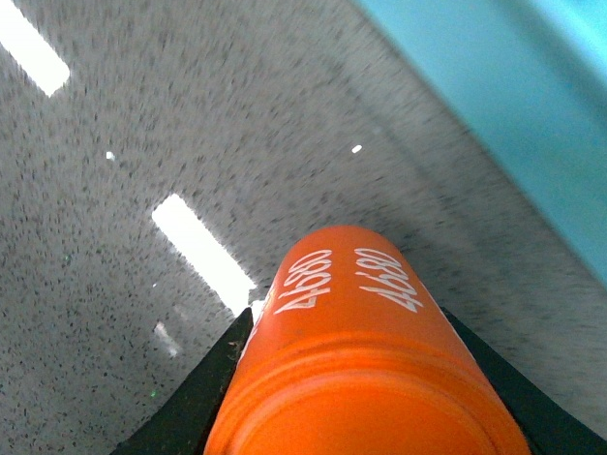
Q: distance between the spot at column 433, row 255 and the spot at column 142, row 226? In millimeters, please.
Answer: Around 152 millimeters
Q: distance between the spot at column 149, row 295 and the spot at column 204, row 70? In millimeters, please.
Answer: Around 122 millimeters
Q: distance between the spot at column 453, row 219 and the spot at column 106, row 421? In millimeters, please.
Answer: Around 211 millimeters
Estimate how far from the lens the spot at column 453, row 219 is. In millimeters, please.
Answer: Around 196 millimeters
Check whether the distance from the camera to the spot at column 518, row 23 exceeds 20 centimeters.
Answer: No
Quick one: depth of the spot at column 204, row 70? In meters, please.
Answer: Around 0.202 meters
